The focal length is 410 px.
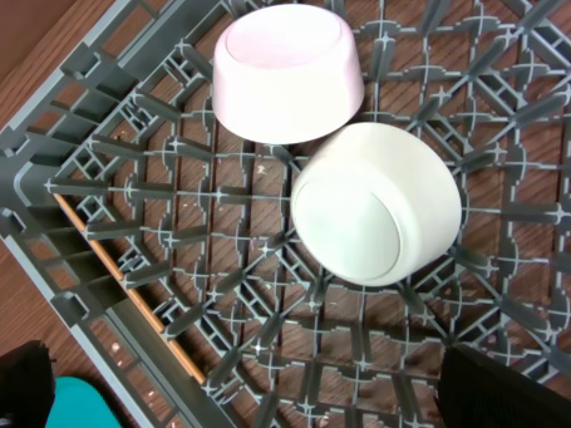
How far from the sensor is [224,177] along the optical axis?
0.40m

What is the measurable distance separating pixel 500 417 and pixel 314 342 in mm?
318

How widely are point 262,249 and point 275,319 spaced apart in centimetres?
6.8

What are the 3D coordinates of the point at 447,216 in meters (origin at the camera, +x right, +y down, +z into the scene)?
(0.102, 0.002, 0.269)

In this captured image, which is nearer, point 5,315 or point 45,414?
point 45,414

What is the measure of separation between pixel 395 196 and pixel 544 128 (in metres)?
0.19

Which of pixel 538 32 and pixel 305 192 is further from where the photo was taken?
pixel 538 32

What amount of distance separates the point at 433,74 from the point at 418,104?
0.089 ft

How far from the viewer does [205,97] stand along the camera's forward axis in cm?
39.0

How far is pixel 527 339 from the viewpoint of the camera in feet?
1.14

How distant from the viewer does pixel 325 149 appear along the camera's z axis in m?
0.28

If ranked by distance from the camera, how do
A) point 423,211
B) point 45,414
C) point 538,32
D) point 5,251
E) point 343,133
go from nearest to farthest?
point 45,414
point 423,211
point 343,133
point 538,32
point 5,251

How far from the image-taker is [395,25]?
0.34m

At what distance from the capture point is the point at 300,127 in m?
0.28

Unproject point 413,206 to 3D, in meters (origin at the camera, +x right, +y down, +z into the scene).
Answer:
(0.076, -0.005, 0.252)

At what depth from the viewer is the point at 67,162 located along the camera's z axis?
1.305 ft

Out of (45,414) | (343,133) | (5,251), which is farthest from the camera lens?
(5,251)

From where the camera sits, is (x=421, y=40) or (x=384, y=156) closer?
(x=384, y=156)

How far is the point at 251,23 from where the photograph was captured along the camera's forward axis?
11.29 inches

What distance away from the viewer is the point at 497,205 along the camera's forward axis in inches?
14.23

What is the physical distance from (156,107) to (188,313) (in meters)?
0.19

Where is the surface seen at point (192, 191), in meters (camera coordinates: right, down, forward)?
(-0.093, -0.023, 0.399)

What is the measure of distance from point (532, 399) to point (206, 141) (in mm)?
360
